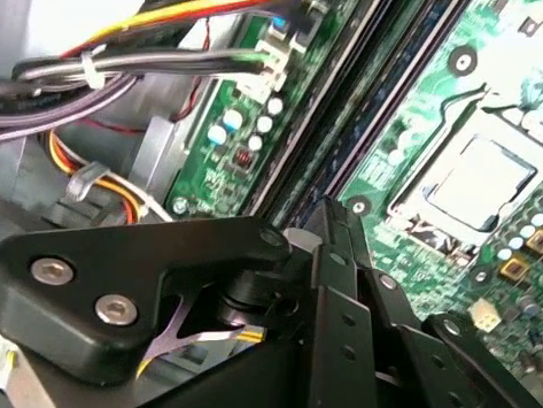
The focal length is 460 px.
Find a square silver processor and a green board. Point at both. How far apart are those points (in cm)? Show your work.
Square silver processor: pixel (482, 168), depth ≈ 20.0 cm
Green board: pixel (536, 72), depth ≈ 18.2 cm
Offset across the image ≈ 3.9 cm
Depth offset = 20.0 − 18.2 = 1.8 cm
Distance = √(offset across the image² + depth offset²) = √(3.9² + 1.8²) = 4.3 cm
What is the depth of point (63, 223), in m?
0.237
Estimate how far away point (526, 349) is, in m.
0.261
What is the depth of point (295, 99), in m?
0.188
